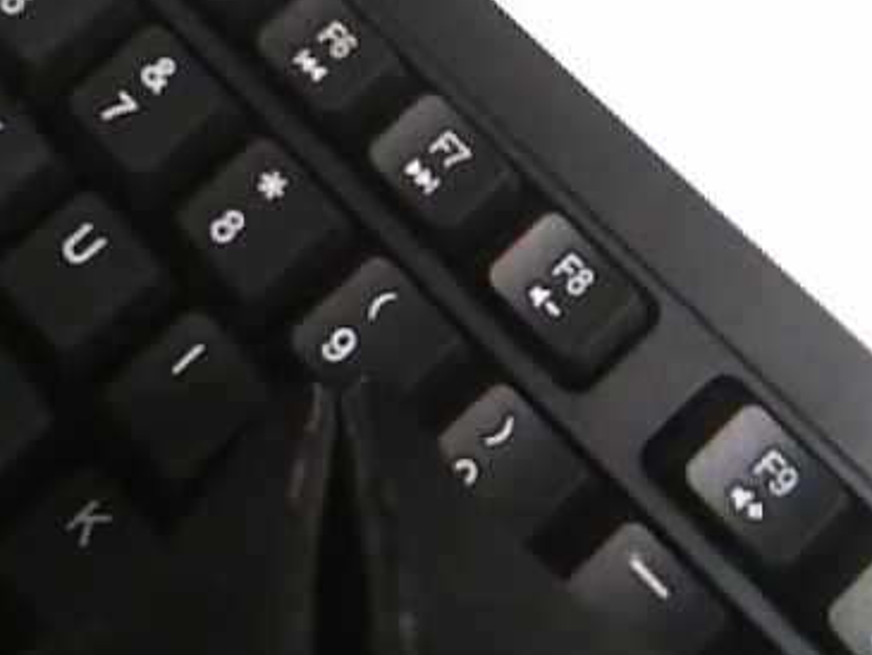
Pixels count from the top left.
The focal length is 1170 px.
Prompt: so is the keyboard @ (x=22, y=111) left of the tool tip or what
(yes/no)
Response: Yes

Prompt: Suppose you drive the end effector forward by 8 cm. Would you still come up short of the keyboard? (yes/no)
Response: No

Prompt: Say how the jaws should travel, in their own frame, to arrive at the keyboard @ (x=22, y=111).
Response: Left 3.7 cm; up 3.5 cm; forward 3.5 cm

